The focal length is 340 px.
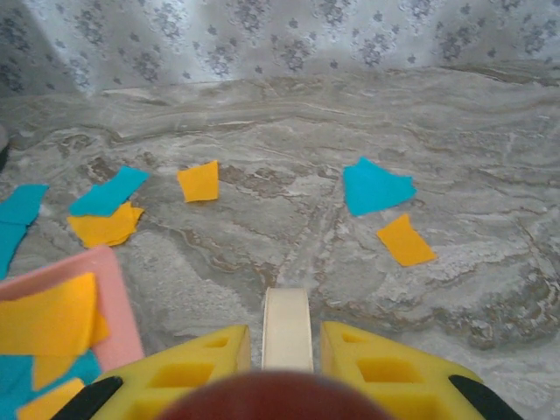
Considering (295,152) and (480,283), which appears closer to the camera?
(480,283)

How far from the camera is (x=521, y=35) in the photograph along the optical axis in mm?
482

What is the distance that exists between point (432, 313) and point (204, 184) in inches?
10.96

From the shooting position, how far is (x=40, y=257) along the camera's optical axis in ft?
1.196

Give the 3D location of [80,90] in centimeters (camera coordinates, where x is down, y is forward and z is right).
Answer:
(-20.0, 56.5, -33.4)

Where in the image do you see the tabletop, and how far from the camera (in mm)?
(490, 201), 357 mm

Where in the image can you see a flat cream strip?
[286, 328]

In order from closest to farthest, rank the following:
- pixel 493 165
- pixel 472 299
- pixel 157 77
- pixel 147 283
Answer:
pixel 472 299, pixel 147 283, pixel 493 165, pixel 157 77

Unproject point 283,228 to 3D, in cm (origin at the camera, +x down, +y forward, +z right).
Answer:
(1.9, 36.0, 0.2)

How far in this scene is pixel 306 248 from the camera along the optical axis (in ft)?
1.124

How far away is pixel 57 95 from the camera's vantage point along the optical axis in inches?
22.33

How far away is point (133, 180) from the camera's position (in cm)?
42.4

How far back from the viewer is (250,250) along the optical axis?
0.347 m

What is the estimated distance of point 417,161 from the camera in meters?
0.401

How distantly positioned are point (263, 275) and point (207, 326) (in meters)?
0.069

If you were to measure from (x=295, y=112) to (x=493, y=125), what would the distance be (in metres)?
0.255

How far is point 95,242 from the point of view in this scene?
368mm

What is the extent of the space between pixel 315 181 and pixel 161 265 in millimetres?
191

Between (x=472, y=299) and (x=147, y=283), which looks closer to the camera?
(x=472, y=299)
